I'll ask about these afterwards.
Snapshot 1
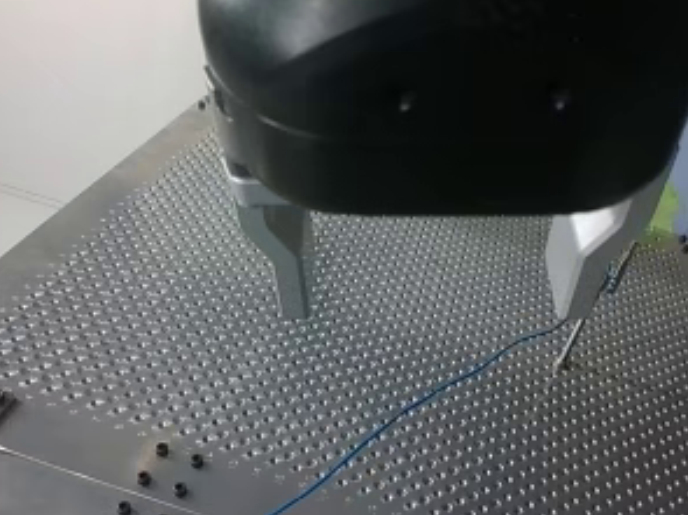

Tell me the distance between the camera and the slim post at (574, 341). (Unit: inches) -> 29.8 inches
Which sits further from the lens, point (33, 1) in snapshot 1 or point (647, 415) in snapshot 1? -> Point (33, 1) in snapshot 1
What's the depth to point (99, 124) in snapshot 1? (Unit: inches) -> 72.4 inches
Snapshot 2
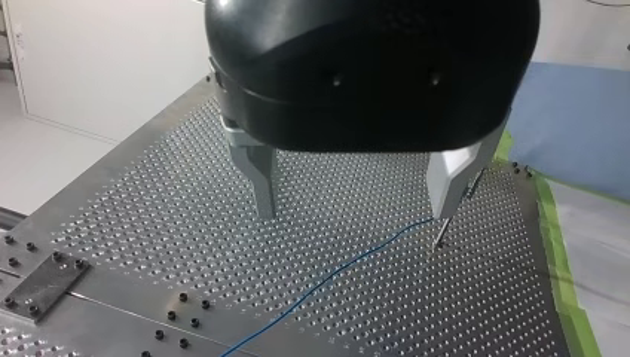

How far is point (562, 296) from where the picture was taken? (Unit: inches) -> 29.2 inches
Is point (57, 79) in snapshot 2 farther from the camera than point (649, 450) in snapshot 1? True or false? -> True
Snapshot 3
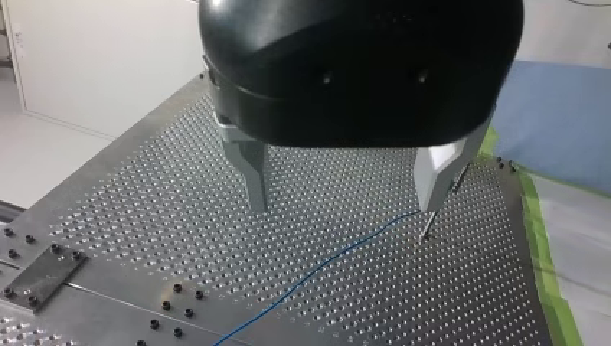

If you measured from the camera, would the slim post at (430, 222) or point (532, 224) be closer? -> The slim post at (430, 222)
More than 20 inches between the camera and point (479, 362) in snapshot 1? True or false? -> True
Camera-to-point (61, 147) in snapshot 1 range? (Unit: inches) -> 75.2 inches
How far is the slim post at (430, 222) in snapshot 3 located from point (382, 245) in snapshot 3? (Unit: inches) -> 4.0 inches
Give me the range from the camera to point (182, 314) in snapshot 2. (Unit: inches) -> 22.0 inches
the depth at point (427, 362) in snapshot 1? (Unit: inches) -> 28.7 inches
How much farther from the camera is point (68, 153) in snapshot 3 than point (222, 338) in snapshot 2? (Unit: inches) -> 51.9 inches
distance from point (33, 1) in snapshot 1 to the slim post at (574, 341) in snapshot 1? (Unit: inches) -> 59.3 inches
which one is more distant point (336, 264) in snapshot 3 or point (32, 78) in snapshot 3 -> Point (32, 78) in snapshot 3
